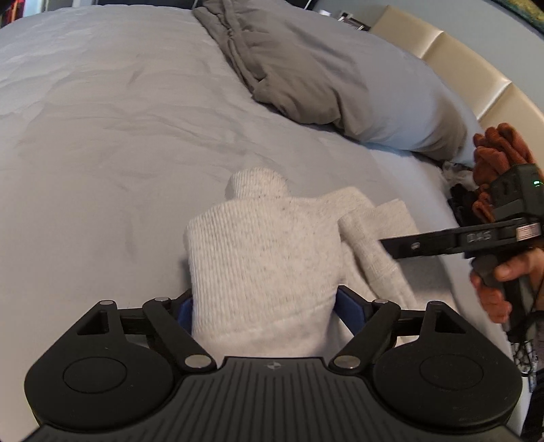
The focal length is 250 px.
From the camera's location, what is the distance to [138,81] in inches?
10.06

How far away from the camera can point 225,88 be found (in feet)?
1.074

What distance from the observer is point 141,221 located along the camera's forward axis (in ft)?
0.514

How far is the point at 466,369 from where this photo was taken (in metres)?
0.046

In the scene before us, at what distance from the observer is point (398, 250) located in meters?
0.193

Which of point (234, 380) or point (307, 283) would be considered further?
point (307, 283)

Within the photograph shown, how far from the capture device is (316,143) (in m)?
0.333

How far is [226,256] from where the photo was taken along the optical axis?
0.106 metres

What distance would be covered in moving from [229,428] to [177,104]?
303 millimetres

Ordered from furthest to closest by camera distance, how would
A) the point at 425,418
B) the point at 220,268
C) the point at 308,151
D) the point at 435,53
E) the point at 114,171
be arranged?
the point at 435,53 → the point at 308,151 → the point at 114,171 → the point at 220,268 → the point at 425,418

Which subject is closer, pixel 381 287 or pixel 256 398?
pixel 256 398

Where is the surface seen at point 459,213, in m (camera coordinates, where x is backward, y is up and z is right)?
(-0.443, 0.030, 0.401)

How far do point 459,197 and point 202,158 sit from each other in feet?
1.752

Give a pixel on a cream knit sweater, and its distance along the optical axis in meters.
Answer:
[269,258], 0.107 meters

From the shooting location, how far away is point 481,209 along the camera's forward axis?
38.9 cm

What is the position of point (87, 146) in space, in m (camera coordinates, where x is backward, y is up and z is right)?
(-0.168, 0.071, -0.164)

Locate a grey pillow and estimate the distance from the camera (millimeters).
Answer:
(340, 78), 384 millimeters

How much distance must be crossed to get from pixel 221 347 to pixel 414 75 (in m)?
0.649

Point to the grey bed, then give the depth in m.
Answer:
(102, 143), 0.177 m
